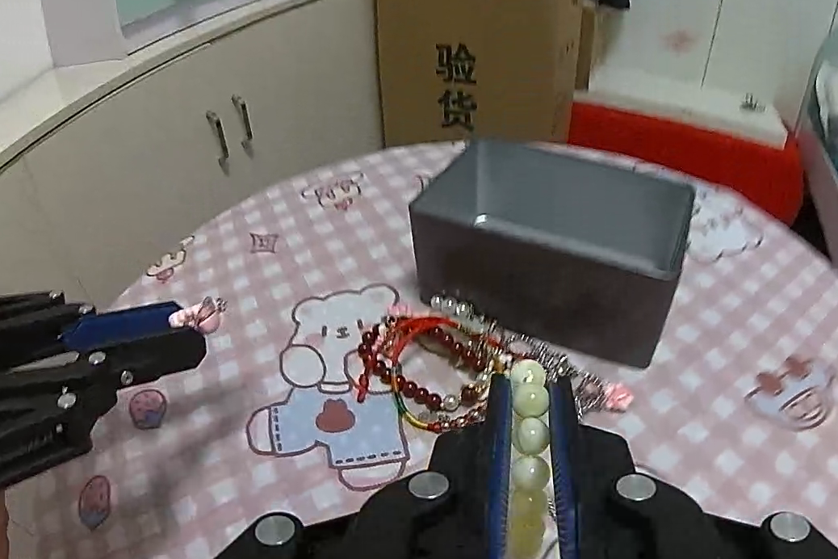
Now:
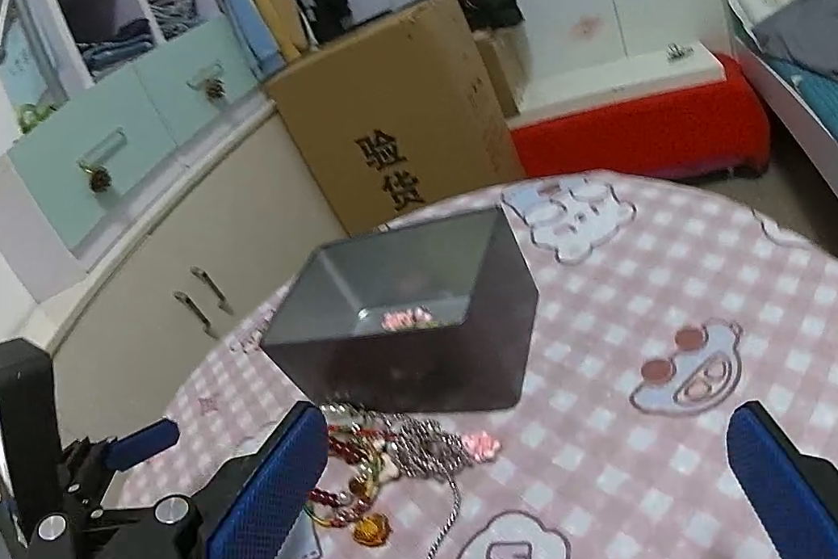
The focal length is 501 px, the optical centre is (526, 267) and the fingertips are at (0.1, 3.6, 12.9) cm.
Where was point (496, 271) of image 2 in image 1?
[684, 242]
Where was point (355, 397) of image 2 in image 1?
[478, 301]
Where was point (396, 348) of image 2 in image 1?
[559, 272]
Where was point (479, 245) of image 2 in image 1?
[673, 214]
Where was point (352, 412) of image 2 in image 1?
[472, 315]
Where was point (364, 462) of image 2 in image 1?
[485, 372]
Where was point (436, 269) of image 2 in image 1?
[606, 215]
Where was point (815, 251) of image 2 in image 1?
out of view
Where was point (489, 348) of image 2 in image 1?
[658, 310]
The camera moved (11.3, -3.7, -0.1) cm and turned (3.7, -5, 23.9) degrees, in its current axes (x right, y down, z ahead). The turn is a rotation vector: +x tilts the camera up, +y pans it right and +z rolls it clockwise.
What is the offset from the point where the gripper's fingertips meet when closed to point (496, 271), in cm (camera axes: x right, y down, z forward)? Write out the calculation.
Match in image 1: (684, 242)
Lens distortion: small
Without the rotation = (684, 242) rotated by (-3.7, 5, -23.9) degrees = (713, 201)
Parallax in x = 713 − 496 = 217 px
Pixels from centre = 713 − 526 = 187 px
Depth = (focal length × move right − pixels from centre × move ahead) / parallax = (501 × 11.3 − 187 × (-0.1)) / 217 = (5661.3 − (-18.7)) / 217 = 5680 / 217 = 26.2 cm
Right of the camera = (x − centre x) × depth / focal length = (496 − 526) × 26.2 / 501 = -1.6 cm
Down from the camera = (y − centre y) × depth / focal length = (271 − 267) × 26.2 / 501 = 0.2 cm
From the fingertips = (right, down, depth) − fingertips = (-1.6, 0.2, 26.2) − (0.1, 3.6, 12.9) = (-1.7, -3.4, 13.3) cm
Would closing now pinch that exact spot? no
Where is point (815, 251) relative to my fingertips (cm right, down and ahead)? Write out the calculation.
Match in image 1: out of view, so can't triangulate
Depth by eye ≈ 26.2 cm
Right of the camera ≈ 17.2 cm
Down from the camera ≈ -0.9 cm
From the fingertips = (right, down, depth) − fingertips = (17.2, -0.9, 26.2) − (0.1, 3.6, 12.9) = (17.1, -4.5, 13.3) cm
Would closing now pinch that exact spot? no
